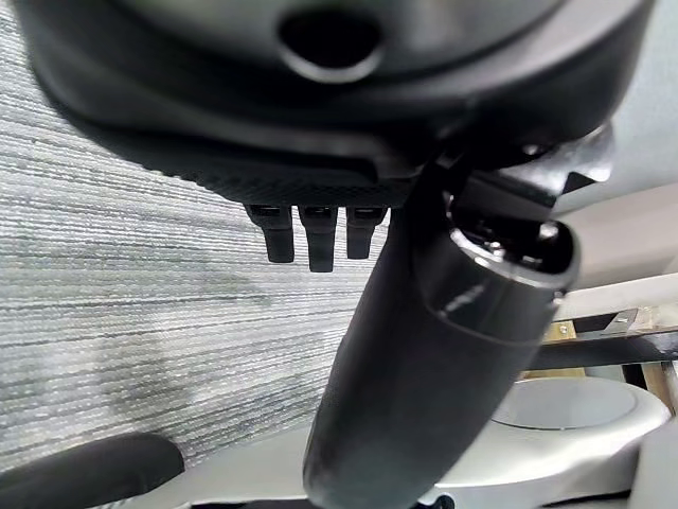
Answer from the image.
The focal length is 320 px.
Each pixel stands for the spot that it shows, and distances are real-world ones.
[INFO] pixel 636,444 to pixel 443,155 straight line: 6.7 inches
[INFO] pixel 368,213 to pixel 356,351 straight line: 2.1 inches
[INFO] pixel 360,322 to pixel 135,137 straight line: 2.0 inches
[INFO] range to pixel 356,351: 2.7 inches
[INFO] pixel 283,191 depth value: 2.9 inches
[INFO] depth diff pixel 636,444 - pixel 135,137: 3.6 inches
